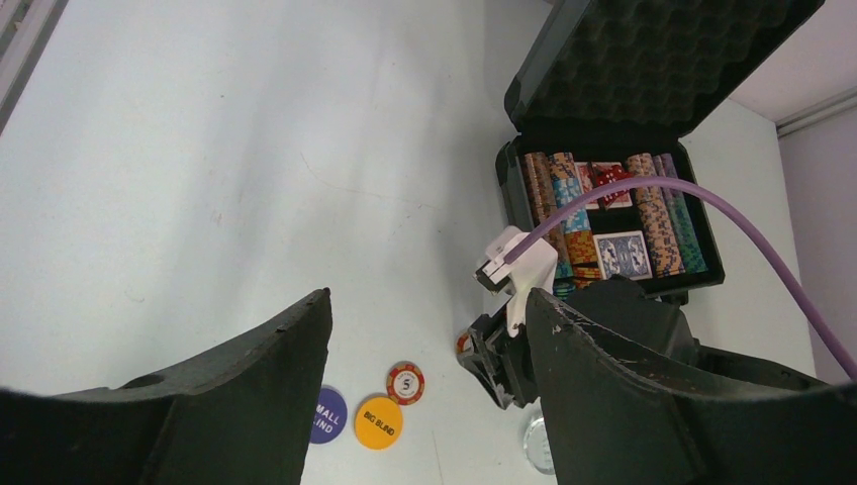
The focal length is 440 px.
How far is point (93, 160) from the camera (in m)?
0.372
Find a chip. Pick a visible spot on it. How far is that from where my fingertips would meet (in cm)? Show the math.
Where the fingertips would meet: at (426, 299), depth: about 14.9 cm
Chip: at (405, 381), depth: about 43.6 cm
Forward = object depth - fingertip depth = 43.6 - 14.9 = 28.7 cm
Right of the fingertips: about -2.4 cm
Down from the fingertips: about 12.0 cm
Total distance = sqrt(forward^2 + right^2 + down^2) = sqrt(28.7^2 + (-2.4)^2 + 12.0^2) = 31.2 cm
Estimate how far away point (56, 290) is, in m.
0.341
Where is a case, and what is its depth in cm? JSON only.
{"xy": [635, 65], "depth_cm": 49.6}
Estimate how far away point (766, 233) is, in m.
0.758
